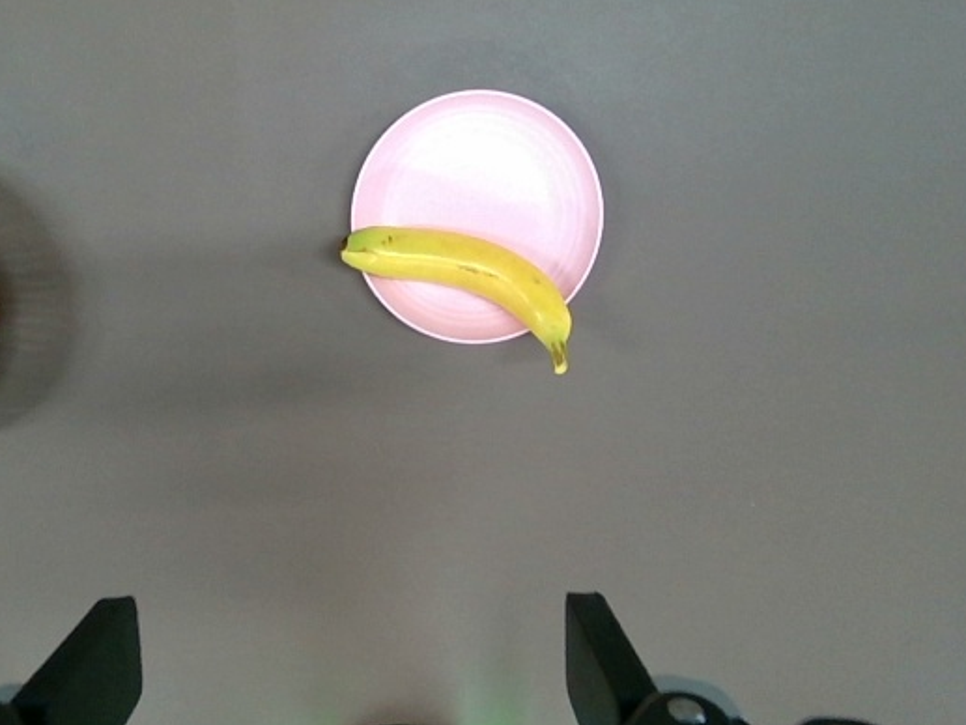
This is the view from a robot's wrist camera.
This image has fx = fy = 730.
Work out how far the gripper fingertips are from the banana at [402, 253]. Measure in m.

approx. 0.404 metres

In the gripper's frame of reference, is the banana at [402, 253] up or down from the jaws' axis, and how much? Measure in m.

0.084 metres up

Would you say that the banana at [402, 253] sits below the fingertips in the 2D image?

no

